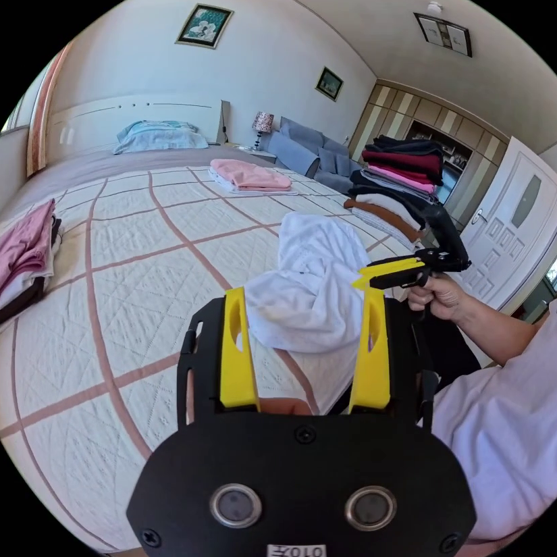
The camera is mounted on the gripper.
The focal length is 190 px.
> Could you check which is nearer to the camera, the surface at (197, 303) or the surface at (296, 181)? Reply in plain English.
I'd say the surface at (197, 303).
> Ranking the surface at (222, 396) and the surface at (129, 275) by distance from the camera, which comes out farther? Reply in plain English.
Farther: the surface at (129, 275)
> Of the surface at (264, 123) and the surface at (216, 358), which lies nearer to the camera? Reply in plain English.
The surface at (216, 358), it seems.
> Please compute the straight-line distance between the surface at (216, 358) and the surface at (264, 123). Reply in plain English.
Around 312.2 centimeters.
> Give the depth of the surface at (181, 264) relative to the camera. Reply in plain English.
It's roughly 33.6 centimeters from the lens.
